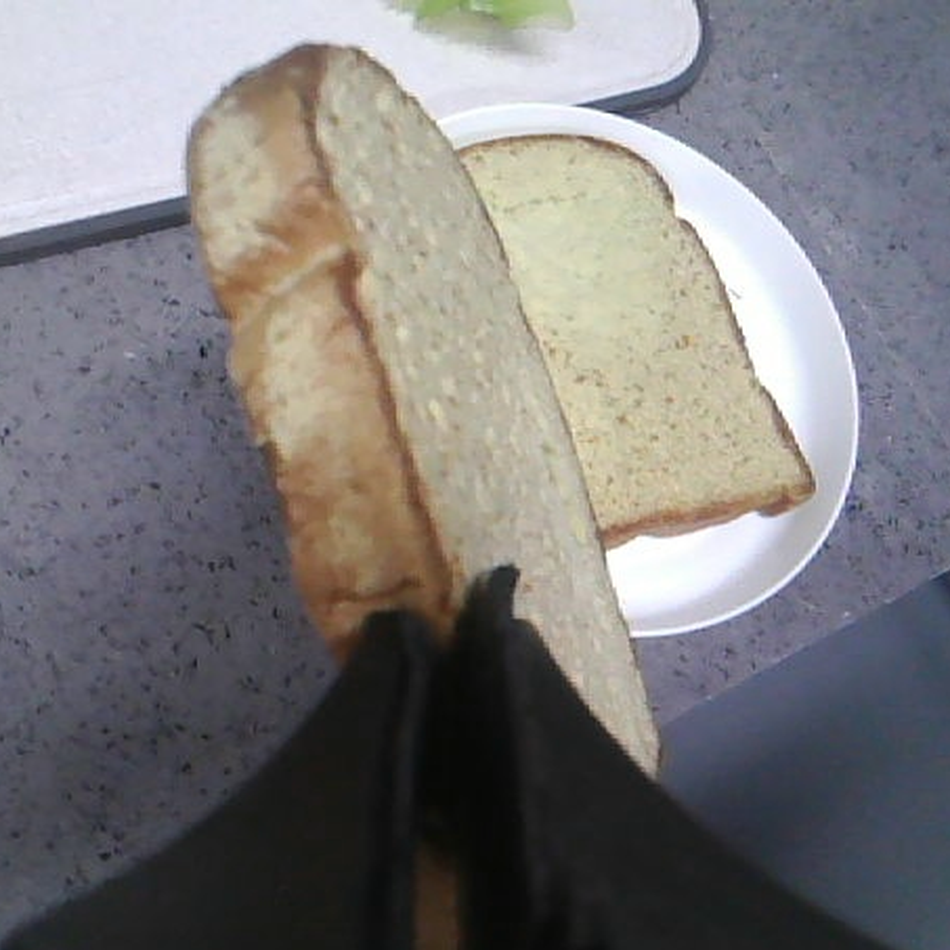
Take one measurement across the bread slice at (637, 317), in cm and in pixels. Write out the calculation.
Real size ≈ 13.8 cm
Edge pixels: (571, 136), (713, 522)
Size in pixels = √((713 - 571)² + (522 - 136)²) = 411 px
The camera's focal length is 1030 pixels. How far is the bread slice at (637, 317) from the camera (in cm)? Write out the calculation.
Depth = focal length · real size / size in pixels = 1030 · 13.8 / 411 = 34.6 cm
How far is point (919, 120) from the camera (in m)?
0.43
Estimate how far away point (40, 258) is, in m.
0.30
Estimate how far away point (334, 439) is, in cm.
11.3
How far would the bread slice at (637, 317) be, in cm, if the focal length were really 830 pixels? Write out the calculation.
Depth = focal length · real size / size in pixels = 830 · 13.8 / 411 = 27.9 cm
